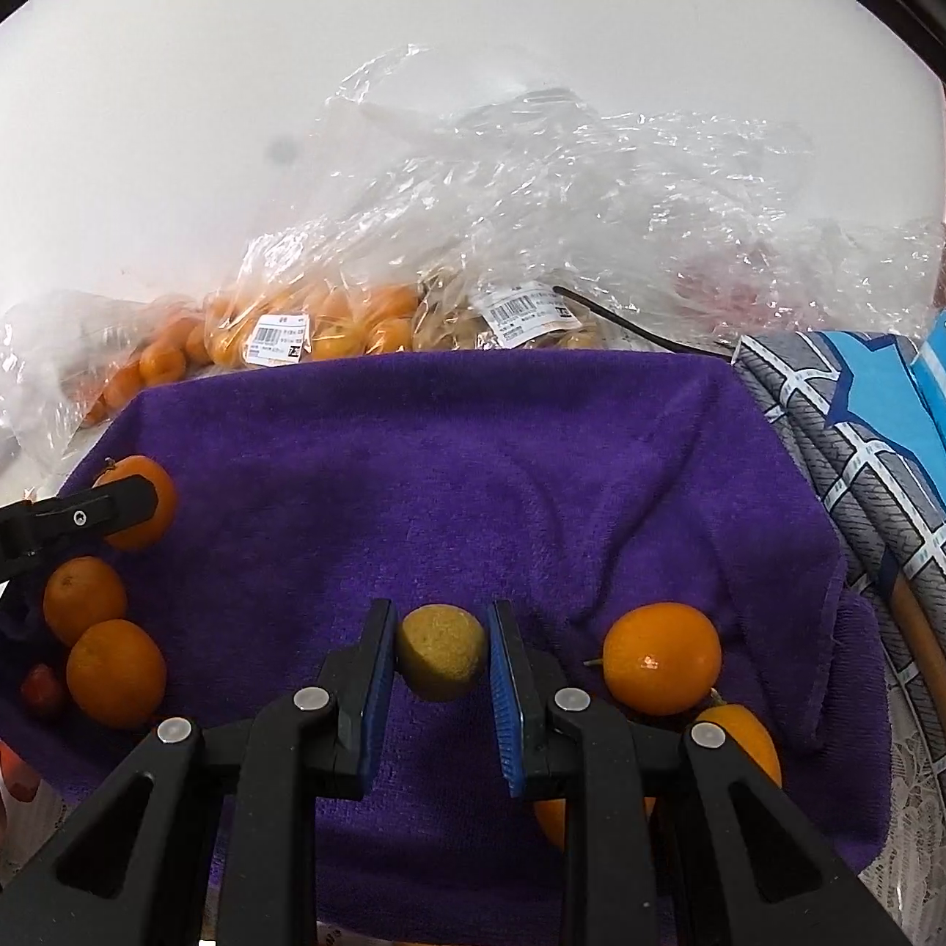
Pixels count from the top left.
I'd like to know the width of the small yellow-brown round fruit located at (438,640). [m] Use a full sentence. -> The small yellow-brown round fruit located at (438,640) is roughly 0.023 meters across.
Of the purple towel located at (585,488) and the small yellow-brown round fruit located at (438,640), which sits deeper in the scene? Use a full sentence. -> Seen from the camera, of the purple towel located at (585,488) and the small yellow-brown round fruit located at (438,640) the further one is the purple towel.
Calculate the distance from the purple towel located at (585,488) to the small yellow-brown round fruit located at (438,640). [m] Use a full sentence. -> Measured in 3D, the distance from the purple towel located at (585,488) to the small yellow-brown round fruit located at (438,640) is 0.091 meters.
